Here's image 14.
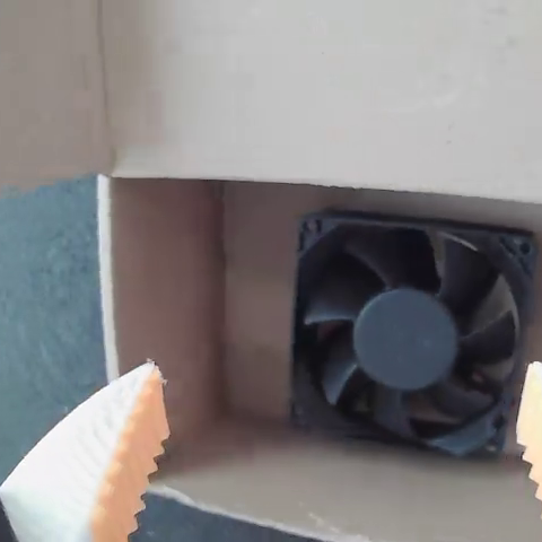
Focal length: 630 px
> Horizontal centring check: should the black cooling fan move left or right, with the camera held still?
Left
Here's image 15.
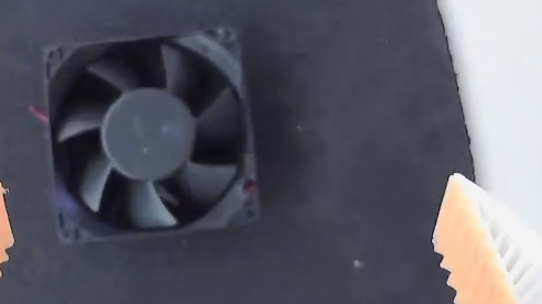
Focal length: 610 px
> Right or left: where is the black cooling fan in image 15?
Left
